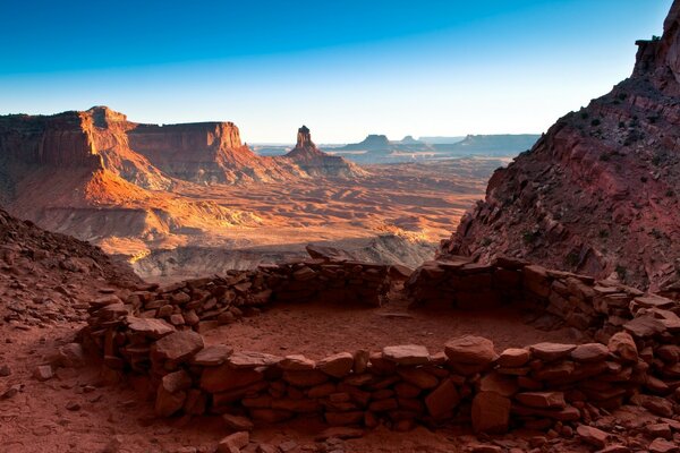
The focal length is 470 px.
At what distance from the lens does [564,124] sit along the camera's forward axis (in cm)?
3184

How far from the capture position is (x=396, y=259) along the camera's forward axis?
55906 millimetres

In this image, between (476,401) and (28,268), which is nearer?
(476,401)

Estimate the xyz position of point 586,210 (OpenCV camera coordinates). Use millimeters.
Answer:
(13359, -891, 25703)

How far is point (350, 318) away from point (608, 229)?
60.9ft

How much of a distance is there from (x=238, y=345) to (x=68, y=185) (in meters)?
74.7

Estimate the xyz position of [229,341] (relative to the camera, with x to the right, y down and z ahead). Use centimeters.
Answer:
(-226, 235, 970)

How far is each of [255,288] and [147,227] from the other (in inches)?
2263

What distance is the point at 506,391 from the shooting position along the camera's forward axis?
20.0 feet

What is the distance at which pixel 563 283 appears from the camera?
10320 millimetres

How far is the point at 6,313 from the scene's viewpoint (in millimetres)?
9703

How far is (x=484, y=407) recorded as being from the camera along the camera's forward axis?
19.6 ft

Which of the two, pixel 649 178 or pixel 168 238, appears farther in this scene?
pixel 168 238

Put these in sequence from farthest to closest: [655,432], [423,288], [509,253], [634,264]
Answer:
1. [509,253]
2. [634,264]
3. [423,288]
4. [655,432]

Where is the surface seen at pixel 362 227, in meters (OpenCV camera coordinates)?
(3.53, 0.09, 75.81)

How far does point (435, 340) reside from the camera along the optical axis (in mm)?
9820

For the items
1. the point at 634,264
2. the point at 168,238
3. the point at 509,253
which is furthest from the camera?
the point at 168,238

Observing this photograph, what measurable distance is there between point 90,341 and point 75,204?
224ft

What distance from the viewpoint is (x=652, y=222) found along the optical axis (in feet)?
74.3

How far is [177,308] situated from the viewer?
9.95 metres

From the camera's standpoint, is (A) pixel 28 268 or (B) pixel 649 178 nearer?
(A) pixel 28 268

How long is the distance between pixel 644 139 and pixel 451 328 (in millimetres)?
24513

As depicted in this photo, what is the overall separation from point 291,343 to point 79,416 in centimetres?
407
